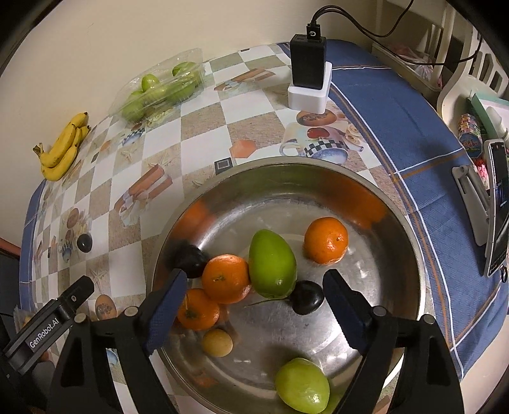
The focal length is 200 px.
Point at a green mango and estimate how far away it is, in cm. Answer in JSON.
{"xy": [273, 265], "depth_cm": 13.1}
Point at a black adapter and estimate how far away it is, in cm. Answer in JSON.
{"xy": [306, 66], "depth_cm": 16.4}
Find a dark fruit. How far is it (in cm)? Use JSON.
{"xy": [306, 298], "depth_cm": 13.2}
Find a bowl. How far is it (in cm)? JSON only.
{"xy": [280, 194], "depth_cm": 17.7}
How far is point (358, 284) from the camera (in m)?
0.14
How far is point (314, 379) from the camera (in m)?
0.10
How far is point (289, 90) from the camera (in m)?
0.20
